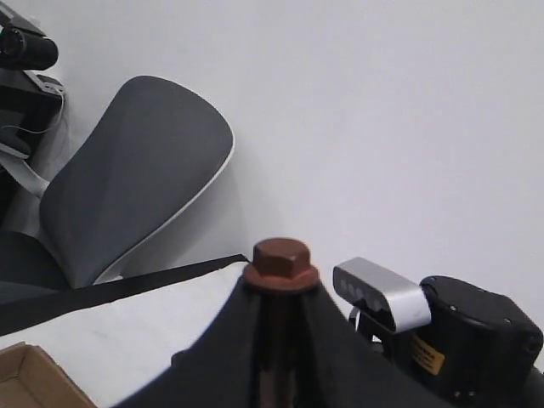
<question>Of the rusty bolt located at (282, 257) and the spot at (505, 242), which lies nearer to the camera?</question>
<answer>The rusty bolt located at (282, 257)</answer>
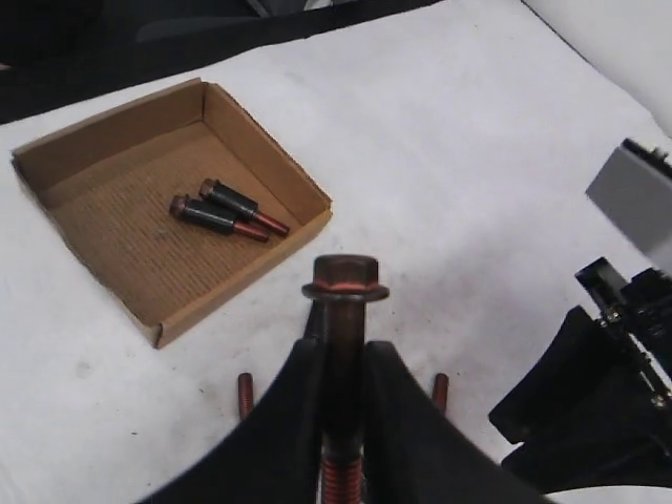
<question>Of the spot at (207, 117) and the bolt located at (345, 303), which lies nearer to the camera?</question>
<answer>The bolt located at (345, 303)</answer>
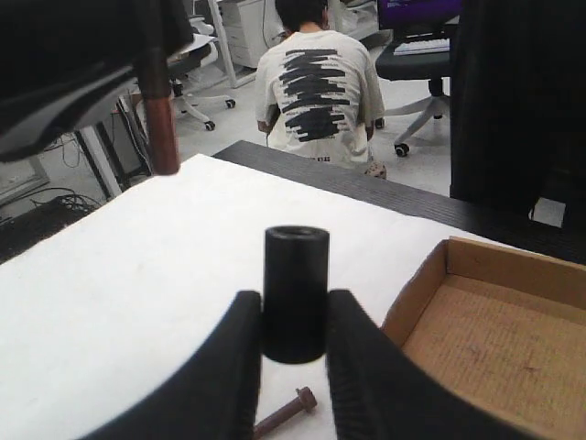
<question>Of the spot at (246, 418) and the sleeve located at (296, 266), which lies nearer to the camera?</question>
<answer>The spot at (246, 418)</answer>
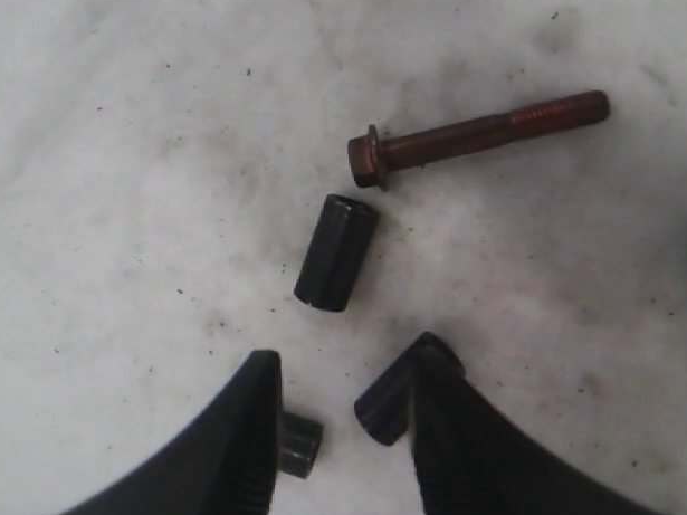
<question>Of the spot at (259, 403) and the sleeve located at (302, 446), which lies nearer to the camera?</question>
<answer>The spot at (259, 403)</answer>
